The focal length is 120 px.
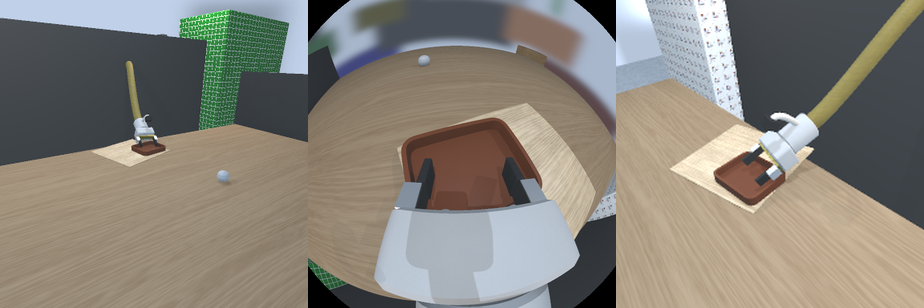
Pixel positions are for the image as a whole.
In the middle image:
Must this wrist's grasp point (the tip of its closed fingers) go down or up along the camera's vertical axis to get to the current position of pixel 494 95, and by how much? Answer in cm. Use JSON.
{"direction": "up", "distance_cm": 14.4}

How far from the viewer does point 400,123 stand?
0.17 meters

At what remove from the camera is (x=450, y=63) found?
0.34 meters

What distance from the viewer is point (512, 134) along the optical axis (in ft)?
0.47

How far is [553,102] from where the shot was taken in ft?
0.85

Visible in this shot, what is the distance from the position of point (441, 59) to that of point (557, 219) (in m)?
0.55

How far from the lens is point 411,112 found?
18.8cm

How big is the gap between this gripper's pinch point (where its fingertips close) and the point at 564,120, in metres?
0.30

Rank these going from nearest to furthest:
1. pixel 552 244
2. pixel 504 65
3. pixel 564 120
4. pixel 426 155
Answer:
1. pixel 552 244
2. pixel 426 155
3. pixel 564 120
4. pixel 504 65

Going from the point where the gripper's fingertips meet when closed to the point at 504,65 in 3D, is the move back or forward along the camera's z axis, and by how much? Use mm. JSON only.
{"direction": "forward", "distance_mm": 269}

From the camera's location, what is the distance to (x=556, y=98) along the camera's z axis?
286 millimetres

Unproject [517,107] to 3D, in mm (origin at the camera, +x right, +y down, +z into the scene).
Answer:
(115, -95, 212)

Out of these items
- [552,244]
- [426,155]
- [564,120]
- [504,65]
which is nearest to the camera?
[552,244]

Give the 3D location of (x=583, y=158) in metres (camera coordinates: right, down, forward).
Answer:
(0.272, 0.009, 0.163)

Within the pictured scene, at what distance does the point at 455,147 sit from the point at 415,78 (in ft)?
0.86

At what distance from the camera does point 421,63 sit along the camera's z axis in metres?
0.30

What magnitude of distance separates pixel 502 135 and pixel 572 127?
0.24 meters

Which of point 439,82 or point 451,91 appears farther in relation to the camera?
point 439,82

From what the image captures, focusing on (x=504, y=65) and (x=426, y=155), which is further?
(x=504, y=65)

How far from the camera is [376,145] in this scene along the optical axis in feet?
0.49

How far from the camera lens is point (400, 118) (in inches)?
7.07

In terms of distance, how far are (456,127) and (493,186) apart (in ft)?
0.27

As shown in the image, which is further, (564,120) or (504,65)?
(504,65)

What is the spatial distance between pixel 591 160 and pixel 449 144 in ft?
1.09

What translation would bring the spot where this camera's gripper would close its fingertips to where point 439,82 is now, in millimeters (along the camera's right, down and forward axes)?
(-64, -190, 136)

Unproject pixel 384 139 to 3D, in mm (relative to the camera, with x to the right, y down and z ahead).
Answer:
(-119, -22, 155)

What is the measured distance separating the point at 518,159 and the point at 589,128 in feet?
1.30
